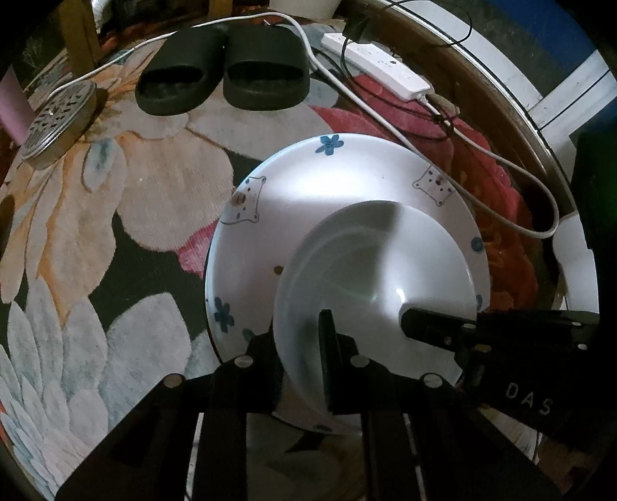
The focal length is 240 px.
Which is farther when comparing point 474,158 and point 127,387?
point 474,158

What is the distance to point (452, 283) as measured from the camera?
118 mm

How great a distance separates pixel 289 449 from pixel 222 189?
0.693ft

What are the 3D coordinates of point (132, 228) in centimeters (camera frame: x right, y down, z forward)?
(-14.1, -2.3, 15.2)

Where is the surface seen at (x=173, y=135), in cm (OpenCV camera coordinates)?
(-13.0, -11.8, 18.1)

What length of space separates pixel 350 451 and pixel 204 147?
0.953 ft

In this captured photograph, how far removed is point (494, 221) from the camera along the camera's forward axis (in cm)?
25.4

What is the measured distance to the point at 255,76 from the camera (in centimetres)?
20.0

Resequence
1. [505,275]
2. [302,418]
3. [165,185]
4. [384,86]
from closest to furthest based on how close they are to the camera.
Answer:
[302,418], [165,185], [505,275], [384,86]

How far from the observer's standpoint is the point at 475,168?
276mm

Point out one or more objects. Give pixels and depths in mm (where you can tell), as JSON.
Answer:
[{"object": "white power strip", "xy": [377, 63], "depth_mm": 255}, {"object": "small plain white plate", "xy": [366, 269], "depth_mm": 139}, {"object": "larger white plate", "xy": [346, 173], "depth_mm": 154}, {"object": "round perforated metal lid", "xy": [58, 120]}]

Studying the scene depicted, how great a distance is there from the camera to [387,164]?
0.505 ft

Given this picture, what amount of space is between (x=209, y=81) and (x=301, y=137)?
0.414 ft

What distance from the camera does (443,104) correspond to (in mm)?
318

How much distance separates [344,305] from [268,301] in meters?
0.044

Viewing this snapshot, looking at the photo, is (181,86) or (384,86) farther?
(384,86)

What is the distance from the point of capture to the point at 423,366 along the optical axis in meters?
0.121

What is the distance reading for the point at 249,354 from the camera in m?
0.083
